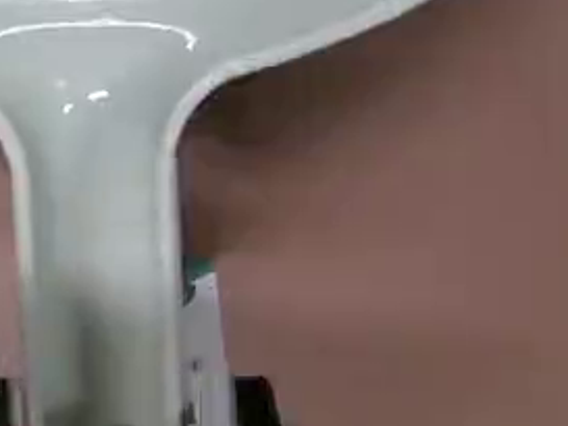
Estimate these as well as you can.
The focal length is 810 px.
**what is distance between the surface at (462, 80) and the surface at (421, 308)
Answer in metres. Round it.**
It comes to 0.07 metres.

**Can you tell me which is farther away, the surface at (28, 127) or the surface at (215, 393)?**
That would be the surface at (215, 393).

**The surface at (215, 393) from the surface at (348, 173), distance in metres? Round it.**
Estimated: 0.07 metres.

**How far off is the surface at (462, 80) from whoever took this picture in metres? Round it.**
I'd say 0.22 metres.

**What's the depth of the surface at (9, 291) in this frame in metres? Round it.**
0.22 metres, roughly.

